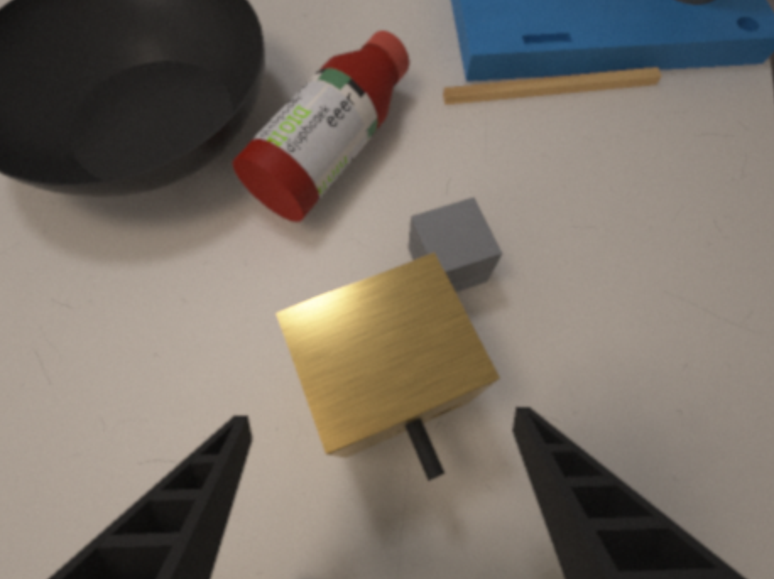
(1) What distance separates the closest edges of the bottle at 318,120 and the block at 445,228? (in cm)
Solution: Around 5 centimeters.
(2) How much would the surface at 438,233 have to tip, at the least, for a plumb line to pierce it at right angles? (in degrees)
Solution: Around 0 deg.
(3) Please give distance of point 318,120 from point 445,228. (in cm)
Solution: Around 9 centimeters.
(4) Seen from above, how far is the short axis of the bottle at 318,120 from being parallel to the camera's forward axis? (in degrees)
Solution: Around 57 deg.
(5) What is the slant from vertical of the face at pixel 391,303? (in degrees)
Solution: Around 90 deg.
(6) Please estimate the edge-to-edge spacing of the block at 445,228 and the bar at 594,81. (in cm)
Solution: Around 10 centimeters.
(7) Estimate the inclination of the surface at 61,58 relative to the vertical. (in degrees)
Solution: Around 43 deg.
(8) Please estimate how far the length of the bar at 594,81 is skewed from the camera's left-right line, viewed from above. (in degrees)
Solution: Around 7 deg.
